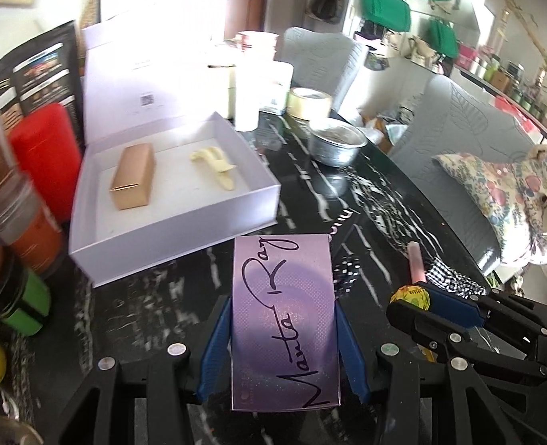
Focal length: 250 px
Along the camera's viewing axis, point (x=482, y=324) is 10 cm out.
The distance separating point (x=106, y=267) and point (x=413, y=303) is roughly 26 cm.
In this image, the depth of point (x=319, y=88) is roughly 67 cm.
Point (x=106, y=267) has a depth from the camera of 20 cm.
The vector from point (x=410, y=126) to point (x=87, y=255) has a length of 70 cm.
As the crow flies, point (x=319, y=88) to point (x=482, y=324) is 74 cm.
